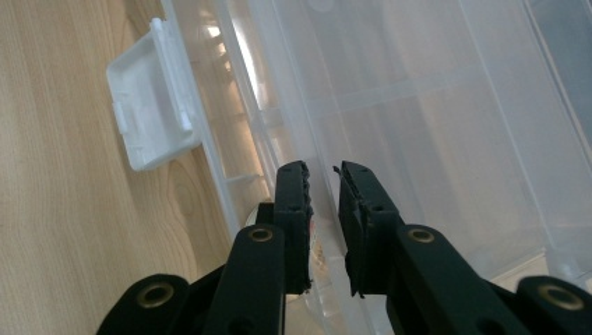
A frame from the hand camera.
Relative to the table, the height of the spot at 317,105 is 81mm.
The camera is 245mm above the table.
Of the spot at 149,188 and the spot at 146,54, the spot at 146,54 is higher.
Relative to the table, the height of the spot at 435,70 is 87mm.
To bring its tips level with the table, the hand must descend 141mm.
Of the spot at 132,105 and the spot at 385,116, the spot at 385,116 is higher.
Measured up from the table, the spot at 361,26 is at 84mm.
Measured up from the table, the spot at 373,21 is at 85mm.
